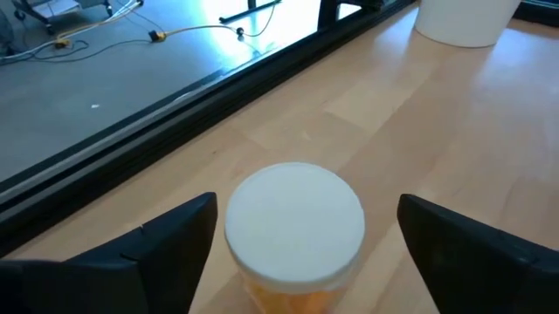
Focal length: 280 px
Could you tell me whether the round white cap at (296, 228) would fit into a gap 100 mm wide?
yes
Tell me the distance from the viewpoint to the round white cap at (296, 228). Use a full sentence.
Judging by eye, the round white cap at (296, 228) is 89 mm from the camera.
